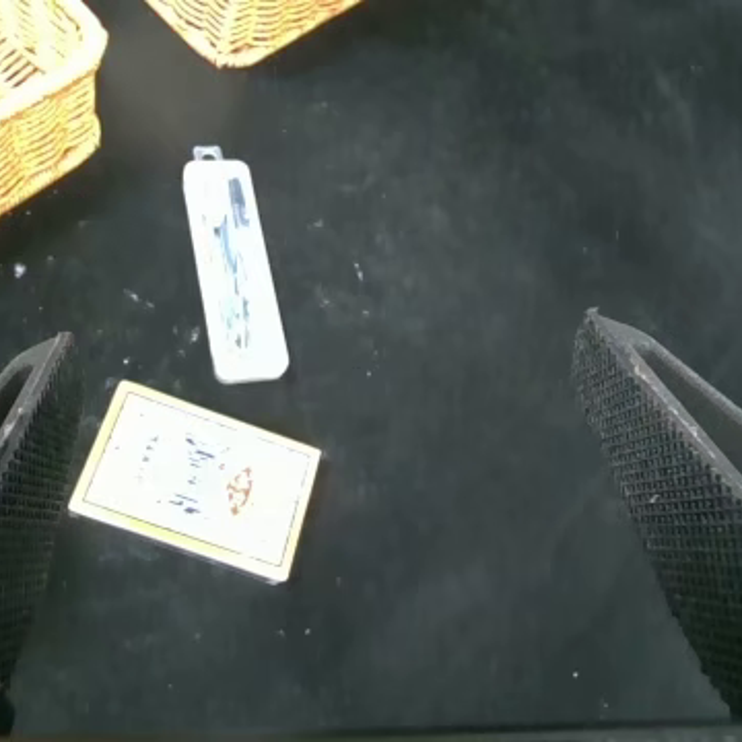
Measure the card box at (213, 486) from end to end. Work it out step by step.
Actual span ≈ 9.7 cm
Edges: (93, 444), (303, 517)
Span in the image = √((303 - 93)² + (517 - 444)²) = 222 px
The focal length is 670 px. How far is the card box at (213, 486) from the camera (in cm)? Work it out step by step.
Distance from the camera = focal length · actual span / span in the image = 670 · 9.7 / 222 = 29.3 cm
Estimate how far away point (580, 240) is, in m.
0.421
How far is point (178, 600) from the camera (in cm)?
28.4
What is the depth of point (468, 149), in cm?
42.9
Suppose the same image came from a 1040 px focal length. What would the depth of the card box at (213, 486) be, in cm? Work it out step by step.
Distance from the camera = focal length · actual span / span in the image = 1040 · 9.7 / 222 = 45.4 cm
